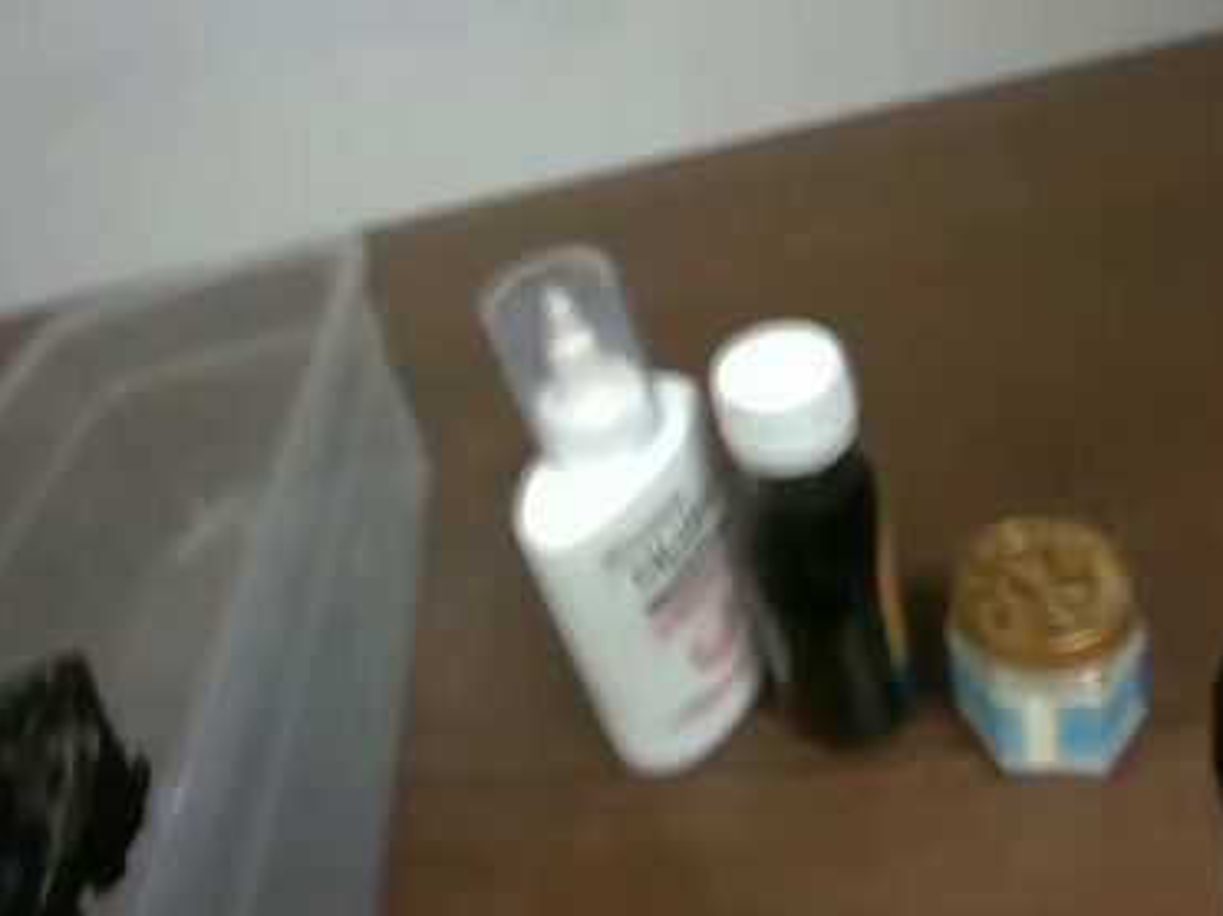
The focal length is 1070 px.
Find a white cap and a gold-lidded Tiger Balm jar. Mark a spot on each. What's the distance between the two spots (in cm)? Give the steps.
White cap: pixel (782, 377), depth ≈ 23.0 cm
Gold-lidded Tiger Balm jar: pixel (1046, 637), depth ≈ 23.1 cm
Difference across the image ≈ 8.1 cm
Depth difference = 23.1 − 23.0 = 0.1 cm
Straight-line distance = √(difference across the image² + depth difference²) = √(8.1² + 0.1²) = 8.1 cm
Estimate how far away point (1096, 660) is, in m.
0.230
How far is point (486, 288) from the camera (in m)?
0.545
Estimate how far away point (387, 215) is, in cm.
66.2
